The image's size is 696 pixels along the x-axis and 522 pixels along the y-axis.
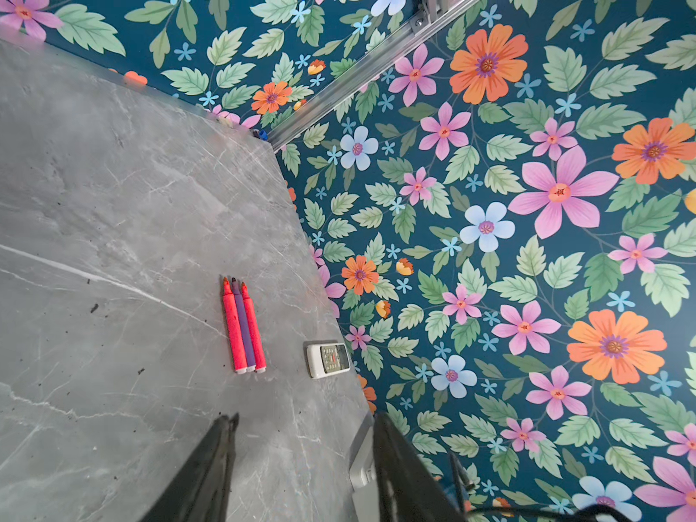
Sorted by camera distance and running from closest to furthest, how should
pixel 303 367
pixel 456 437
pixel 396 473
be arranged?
pixel 396 473 → pixel 303 367 → pixel 456 437

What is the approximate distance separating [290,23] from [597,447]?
0.86 m

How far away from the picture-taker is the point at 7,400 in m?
0.17

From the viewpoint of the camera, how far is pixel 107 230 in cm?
27.3

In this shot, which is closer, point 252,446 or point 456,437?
point 252,446

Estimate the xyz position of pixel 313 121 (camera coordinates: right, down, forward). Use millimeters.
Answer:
(-83, -297, 659)

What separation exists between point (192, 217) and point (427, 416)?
0.64 metres

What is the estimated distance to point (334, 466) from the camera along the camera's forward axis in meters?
0.48

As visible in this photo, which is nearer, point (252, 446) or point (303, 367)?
point (252, 446)

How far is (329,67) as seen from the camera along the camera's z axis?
0.57 meters

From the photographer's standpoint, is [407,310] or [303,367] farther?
[407,310]

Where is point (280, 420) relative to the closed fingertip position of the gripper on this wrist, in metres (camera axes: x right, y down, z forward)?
(-0.085, 0.164, 0.313)

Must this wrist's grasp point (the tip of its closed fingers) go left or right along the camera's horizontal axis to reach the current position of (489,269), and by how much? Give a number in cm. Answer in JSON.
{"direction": "right", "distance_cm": 28.3}

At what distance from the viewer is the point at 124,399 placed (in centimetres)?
23.9

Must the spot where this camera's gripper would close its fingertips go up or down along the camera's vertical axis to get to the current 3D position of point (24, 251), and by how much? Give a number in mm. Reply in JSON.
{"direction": "up", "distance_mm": 59}

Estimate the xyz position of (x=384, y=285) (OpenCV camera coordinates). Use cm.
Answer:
(7.8, 5.4, 69.2)

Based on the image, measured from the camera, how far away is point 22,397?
181mm

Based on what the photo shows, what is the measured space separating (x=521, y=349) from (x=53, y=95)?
795mm

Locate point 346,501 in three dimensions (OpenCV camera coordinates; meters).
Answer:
(-0.005, 0.371, 0.481)

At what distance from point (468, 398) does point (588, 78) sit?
57.8cm

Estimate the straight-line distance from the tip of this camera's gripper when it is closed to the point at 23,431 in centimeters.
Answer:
24.1

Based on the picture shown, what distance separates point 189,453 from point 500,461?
25.43 inches

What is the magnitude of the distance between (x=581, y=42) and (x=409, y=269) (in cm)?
44.0

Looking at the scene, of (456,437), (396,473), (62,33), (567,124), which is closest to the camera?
(396,473)

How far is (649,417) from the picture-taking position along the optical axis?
56.3 centimetres

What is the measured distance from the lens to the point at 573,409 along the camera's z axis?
0.60m

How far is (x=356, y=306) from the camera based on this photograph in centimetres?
72.4
